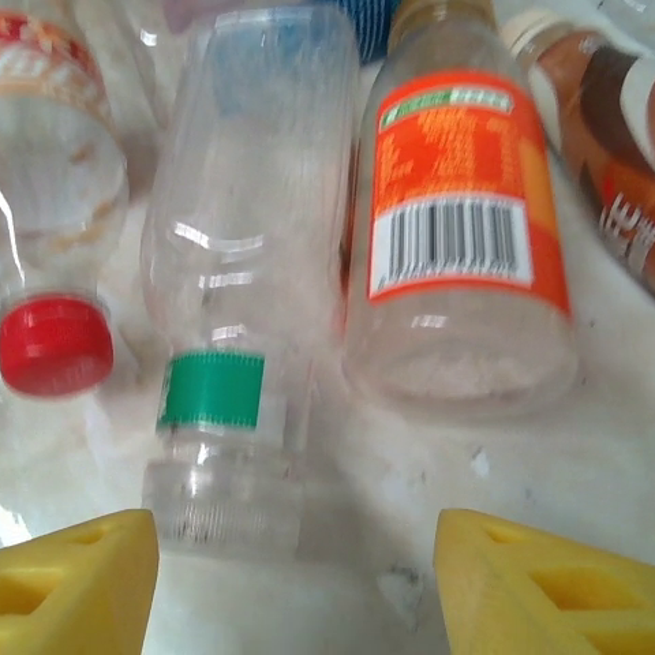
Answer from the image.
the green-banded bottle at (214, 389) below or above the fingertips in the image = above
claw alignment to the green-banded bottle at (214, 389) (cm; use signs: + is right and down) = -2, 0
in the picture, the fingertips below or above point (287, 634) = above
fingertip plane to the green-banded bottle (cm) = 4
